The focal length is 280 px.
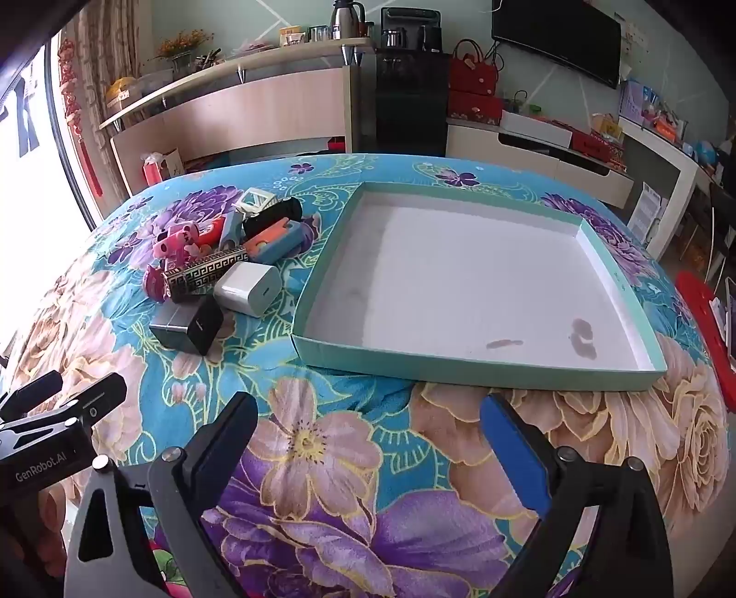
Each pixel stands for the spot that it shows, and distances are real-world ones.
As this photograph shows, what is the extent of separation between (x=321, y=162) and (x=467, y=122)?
118.4 cm

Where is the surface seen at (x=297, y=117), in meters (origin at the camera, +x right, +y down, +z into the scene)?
(-0.363, -1.052, 1.187)

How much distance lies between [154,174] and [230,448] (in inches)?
63.06

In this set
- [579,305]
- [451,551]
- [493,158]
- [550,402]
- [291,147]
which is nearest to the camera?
[451,551]

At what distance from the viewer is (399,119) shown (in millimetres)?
1054

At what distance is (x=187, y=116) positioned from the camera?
1.093 m

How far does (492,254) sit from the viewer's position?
10.16 inches

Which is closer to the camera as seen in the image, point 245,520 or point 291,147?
point 245,520

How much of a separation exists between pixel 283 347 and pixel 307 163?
0.361 m

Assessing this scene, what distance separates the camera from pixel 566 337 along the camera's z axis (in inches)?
7.37

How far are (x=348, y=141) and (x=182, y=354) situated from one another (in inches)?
40.52

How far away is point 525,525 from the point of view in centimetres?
10.7

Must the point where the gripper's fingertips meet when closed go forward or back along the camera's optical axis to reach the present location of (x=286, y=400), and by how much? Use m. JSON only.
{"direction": "forward", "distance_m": 0.037}

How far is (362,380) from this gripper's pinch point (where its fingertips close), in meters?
0.049

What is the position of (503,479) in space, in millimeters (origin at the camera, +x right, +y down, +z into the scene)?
(78, 93, 128)

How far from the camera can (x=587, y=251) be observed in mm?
262

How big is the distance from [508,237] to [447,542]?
0.292 meters

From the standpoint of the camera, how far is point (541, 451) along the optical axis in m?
0.065

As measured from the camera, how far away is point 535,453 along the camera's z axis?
6.5 centimetres

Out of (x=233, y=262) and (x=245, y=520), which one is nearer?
(x=245, y=520)

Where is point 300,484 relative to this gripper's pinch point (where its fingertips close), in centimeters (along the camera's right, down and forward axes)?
(-3.7, 5.6, 0.4)

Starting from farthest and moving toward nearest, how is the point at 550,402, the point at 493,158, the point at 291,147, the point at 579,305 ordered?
1. the point at 291,147
2. the point at 493,158
3. the point at 579,305
4. the point at 550,402

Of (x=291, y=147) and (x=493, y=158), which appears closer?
(x=493, y=158)

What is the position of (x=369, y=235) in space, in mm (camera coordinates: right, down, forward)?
(3, -83, 281)

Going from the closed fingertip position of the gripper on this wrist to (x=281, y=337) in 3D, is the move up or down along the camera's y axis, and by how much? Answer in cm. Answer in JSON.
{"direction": "up", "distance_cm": 2.1}

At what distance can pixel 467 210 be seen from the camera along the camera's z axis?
0.306m

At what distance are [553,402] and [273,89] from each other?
1.640 m
